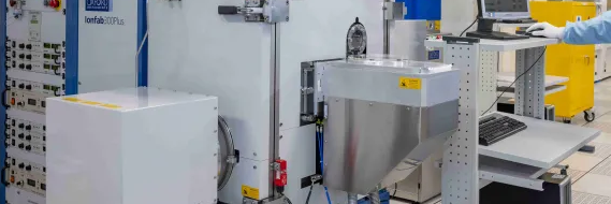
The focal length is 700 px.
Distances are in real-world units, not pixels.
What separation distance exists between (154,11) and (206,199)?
0.62 meters

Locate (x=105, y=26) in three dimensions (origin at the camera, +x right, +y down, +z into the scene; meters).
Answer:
(-0.67, -0.25, 2.39)

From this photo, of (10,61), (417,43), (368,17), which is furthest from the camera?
(417,43)

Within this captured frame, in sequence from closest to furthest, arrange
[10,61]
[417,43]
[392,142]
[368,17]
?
1. [392,142]
2. [368,17]
3. [10,61]
4. [417,43]

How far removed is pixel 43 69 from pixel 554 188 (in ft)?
6.40

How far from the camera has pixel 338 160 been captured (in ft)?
6.72

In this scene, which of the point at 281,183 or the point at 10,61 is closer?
the point at 281,183

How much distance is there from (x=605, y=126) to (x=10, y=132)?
5.17m

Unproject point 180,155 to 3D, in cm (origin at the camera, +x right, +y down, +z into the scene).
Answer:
(-33, 14, 190)

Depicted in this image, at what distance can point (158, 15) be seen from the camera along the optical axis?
219 centimetres

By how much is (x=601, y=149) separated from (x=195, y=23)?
13.6 ft

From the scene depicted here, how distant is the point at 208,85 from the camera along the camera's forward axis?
2.09 m

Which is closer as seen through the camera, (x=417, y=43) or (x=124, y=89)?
(x=124, y=89)

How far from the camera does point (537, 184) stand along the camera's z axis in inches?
84.8

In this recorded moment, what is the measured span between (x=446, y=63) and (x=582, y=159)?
3328 mm

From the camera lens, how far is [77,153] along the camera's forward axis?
1885mm

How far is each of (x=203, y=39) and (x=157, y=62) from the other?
0.80 feet

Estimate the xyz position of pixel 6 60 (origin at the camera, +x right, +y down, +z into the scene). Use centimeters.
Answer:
(-118, -17, 286)

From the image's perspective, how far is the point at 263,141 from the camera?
6.51 ft

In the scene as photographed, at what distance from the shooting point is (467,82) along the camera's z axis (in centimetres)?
212

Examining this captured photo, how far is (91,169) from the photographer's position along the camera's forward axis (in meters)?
1.85

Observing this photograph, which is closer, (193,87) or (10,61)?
(193,87)

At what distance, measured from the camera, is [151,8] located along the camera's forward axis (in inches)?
86.9
